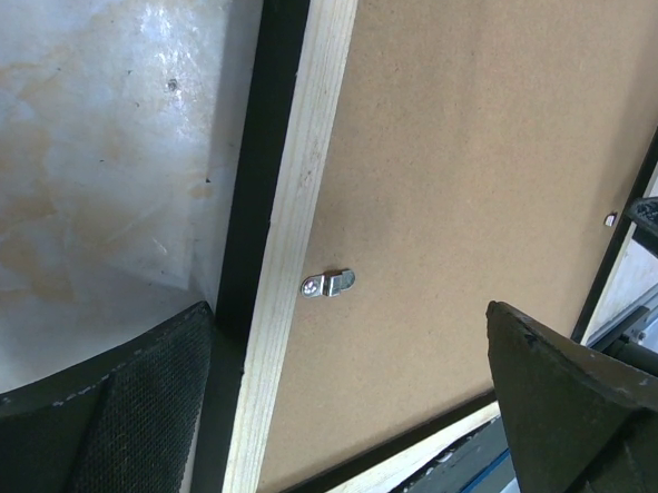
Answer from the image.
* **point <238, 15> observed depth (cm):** 12
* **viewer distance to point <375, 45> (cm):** 14
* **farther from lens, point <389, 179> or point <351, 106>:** point <389, 179>
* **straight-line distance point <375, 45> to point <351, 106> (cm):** 2
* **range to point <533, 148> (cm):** 22
